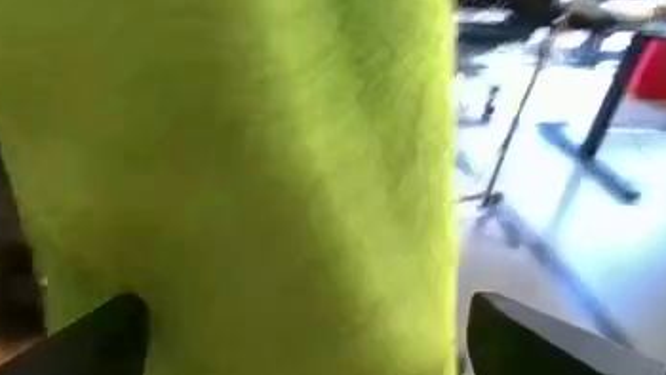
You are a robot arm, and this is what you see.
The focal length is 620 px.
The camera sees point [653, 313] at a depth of 230 cm.
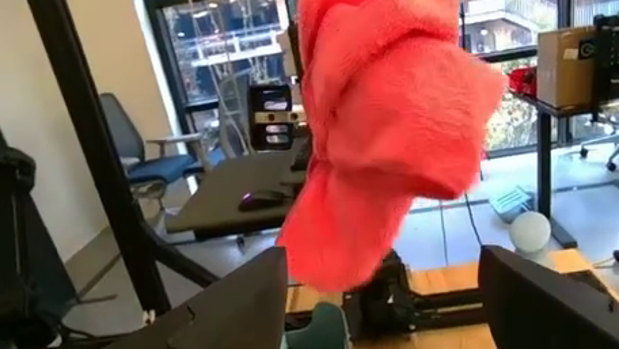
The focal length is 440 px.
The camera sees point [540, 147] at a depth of 251 cm.
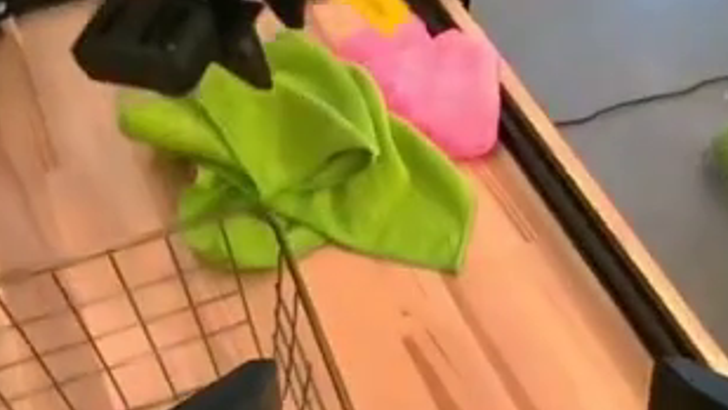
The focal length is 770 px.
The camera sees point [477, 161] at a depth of 57 cm.
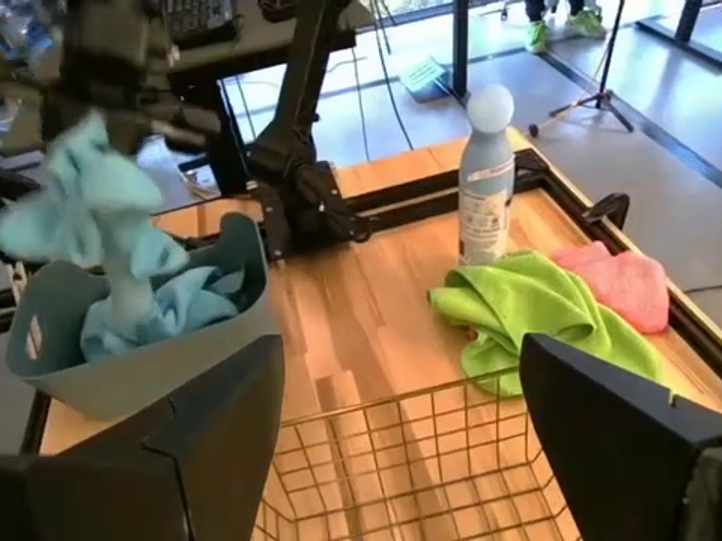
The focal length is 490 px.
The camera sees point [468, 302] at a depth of 55 cm.
